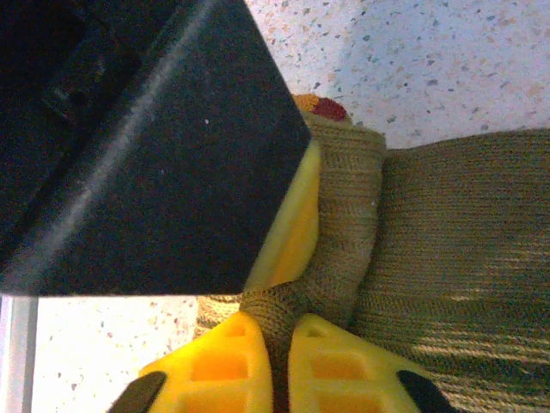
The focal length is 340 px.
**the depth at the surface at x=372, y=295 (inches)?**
4.1 in.

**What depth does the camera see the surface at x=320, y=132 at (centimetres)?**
8.9 cm.

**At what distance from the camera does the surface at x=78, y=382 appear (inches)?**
6.1 in.

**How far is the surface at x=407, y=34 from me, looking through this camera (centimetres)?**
12.6 cm.

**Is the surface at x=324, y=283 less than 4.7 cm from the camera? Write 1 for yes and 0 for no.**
0

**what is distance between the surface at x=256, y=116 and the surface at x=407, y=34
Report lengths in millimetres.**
98 mm.

